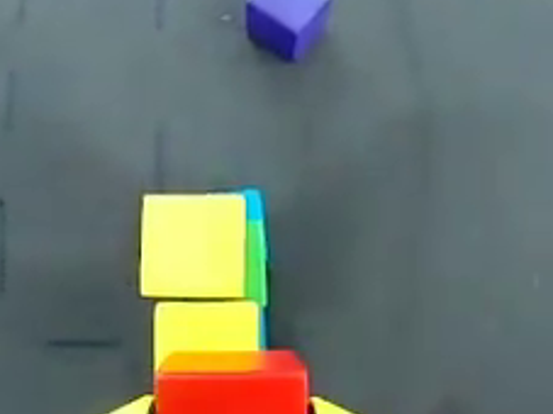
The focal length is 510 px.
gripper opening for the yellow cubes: 30 millimeters
